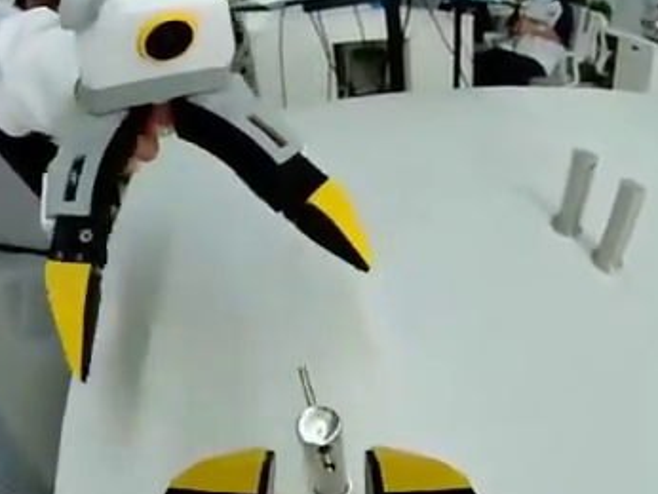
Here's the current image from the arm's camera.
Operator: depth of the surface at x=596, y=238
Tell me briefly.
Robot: The distance between the lens and the surface at x=596, y=238 is 26.8 cm.
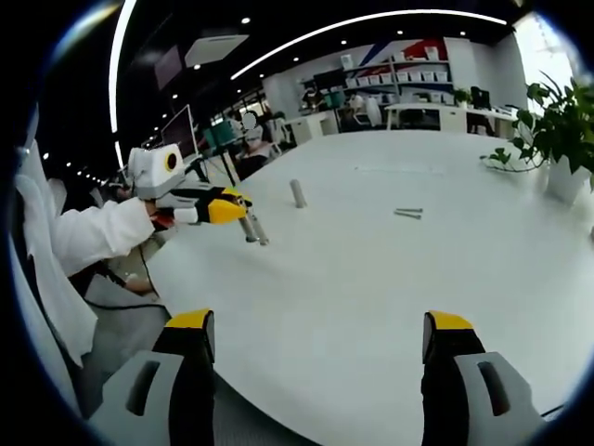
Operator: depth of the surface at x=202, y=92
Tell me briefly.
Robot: The distance between the lens and the surface at x=202, y=92 is 151.1 cm.
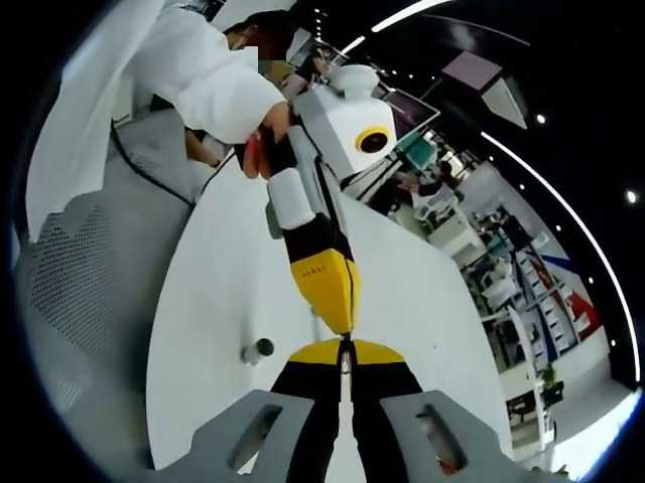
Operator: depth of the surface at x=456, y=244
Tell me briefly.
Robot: The distance between the lens and the surface at x=456, y=244 is 318.0 cm.
